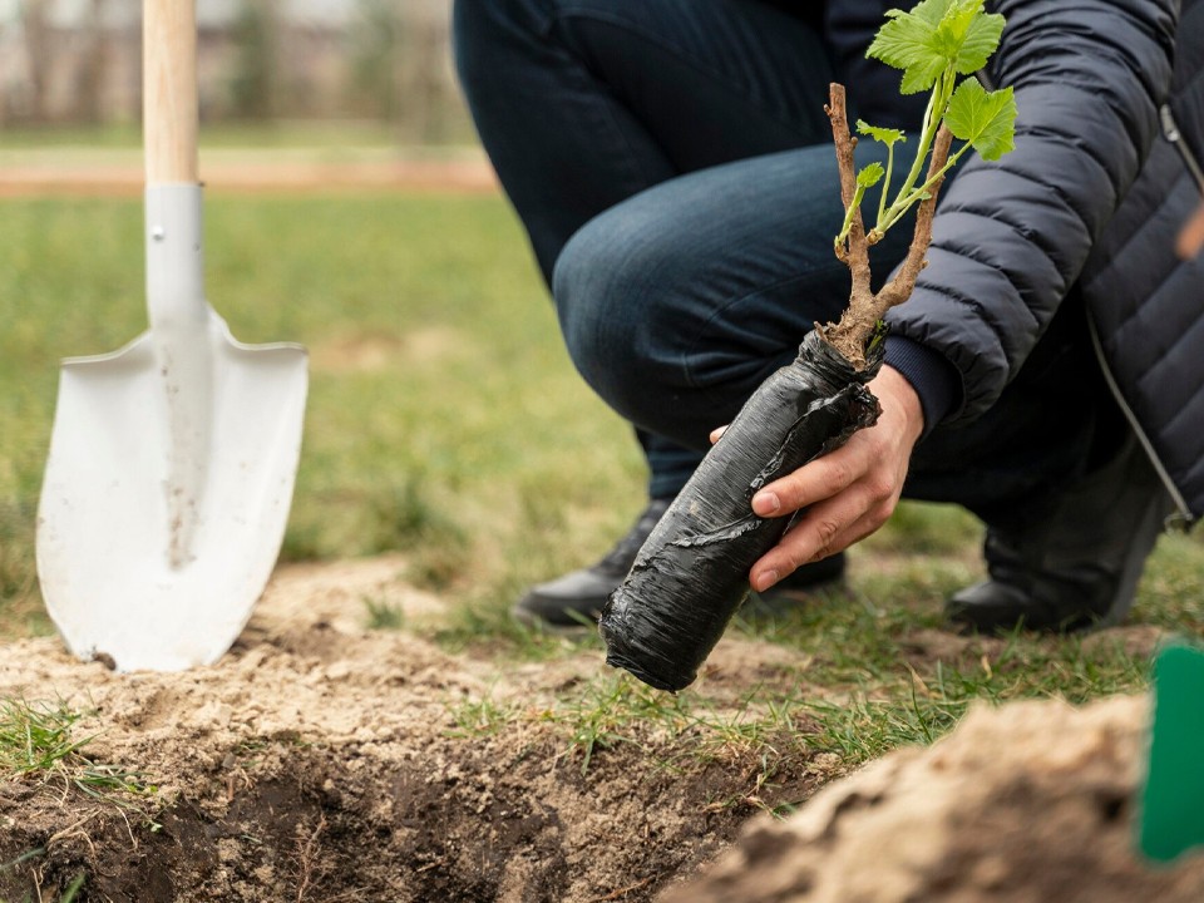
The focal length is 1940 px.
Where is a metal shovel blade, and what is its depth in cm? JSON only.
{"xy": [168, 472], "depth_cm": 152.8}
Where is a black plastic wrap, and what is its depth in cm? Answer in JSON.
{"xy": [724, 517], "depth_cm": 110.5}
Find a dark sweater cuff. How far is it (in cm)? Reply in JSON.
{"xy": [926, 378], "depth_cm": 116.2}
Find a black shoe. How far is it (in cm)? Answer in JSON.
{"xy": [616, 567], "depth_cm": 161.2}
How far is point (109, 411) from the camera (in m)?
1.54
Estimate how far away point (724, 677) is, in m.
1.41
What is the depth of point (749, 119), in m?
1.60
